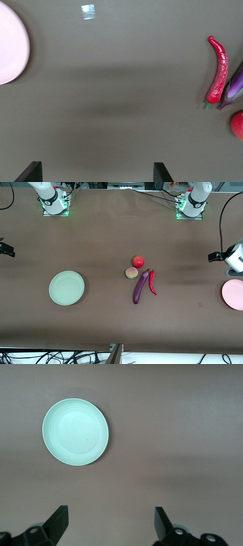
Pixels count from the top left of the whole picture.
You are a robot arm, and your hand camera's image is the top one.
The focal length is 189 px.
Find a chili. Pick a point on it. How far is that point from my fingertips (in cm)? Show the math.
Where the fingertips would meet: at (98, 166), depth ≈ 16.4 cm
Chili: at (218, 74), depth ≈ 44.0 cm
Forward = object depth - fingertip depth = 44.0 - 16.4 = 27.6 cm
Right of the fingertips ≈ 26.4 cm
Down from the fingertips ≈ -11.2 cm
Straight-line distance = sqrt(forward^2 + right^2 + down^2) = sqrt(27.6^2 + 26.4^2 + (-11.2)^2) = 39.8 cm
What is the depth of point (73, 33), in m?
0.439
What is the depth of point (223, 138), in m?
0.510
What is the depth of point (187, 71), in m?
0.458
